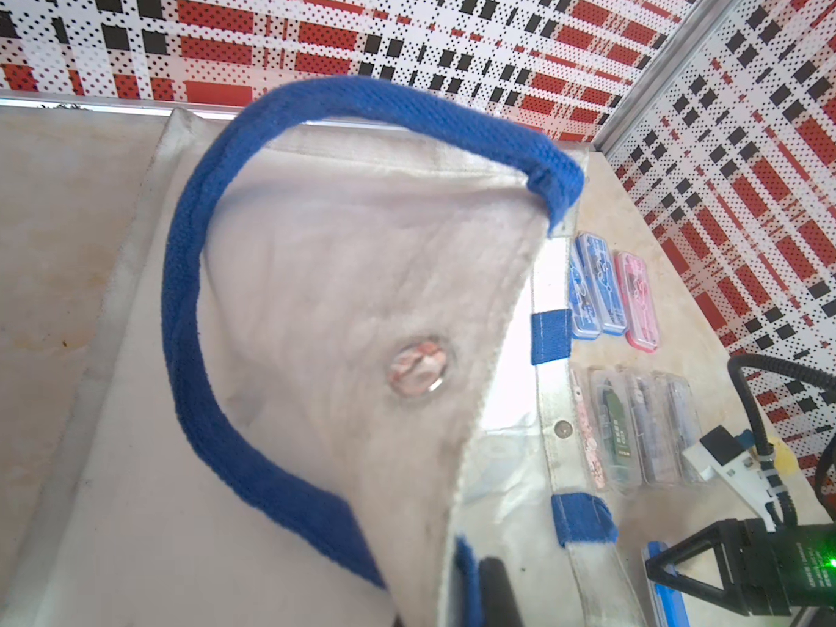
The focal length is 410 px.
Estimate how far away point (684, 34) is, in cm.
67.5
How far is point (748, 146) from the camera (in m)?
0.660
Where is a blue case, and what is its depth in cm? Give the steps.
Position in the image: (592, 246)
Opposite edges: (589, 233), (619, 334)
Span in the image = √((619 − 589)² + (334 − 233)²) = 105 px
True span ≈ 15.7 cm
Distance = focal length × true span / span in the image = 410 × 15.7 / 105 = 61.3 cm
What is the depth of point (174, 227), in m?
0.131
